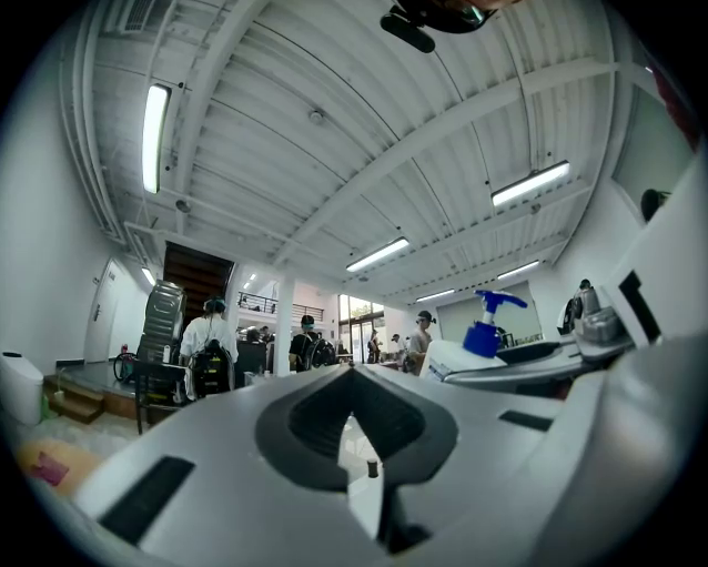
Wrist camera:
* **pixel <281, 347> range from camera:** 252 cm.
* **pixel <246, 256> range from camera:** 251 cm.
* **pixel <199, 265> range from camera:** 236 cm.
* **pixel <446, 250> range from camera:** 265 cm.
* **pixel <346, 261> range from camera:** 324 cm.
